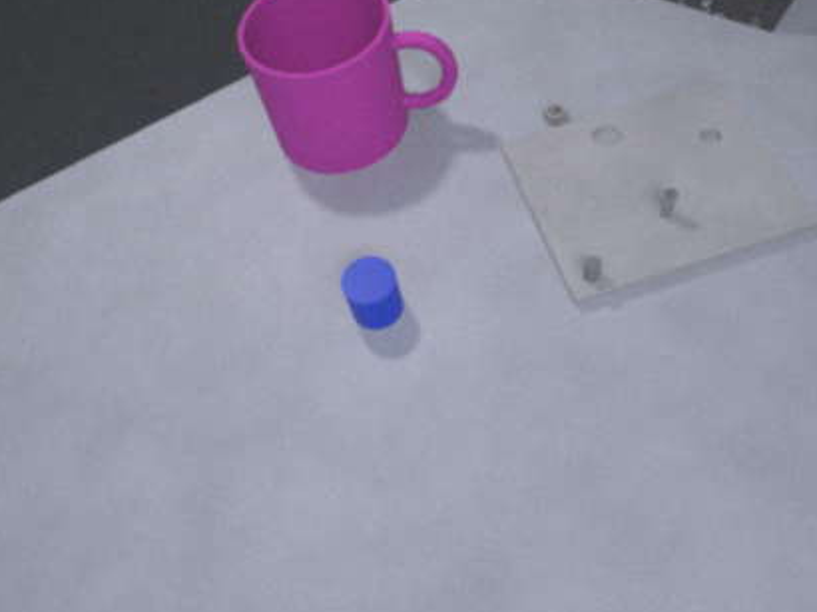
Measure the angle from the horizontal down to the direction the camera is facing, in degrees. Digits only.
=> 59
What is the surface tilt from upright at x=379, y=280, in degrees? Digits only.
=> 90
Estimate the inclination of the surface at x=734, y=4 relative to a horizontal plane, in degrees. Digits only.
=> 90
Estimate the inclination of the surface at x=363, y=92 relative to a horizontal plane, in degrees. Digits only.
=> 90
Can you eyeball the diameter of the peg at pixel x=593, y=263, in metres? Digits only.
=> 0.01
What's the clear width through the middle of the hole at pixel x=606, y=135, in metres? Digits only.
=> 0.02
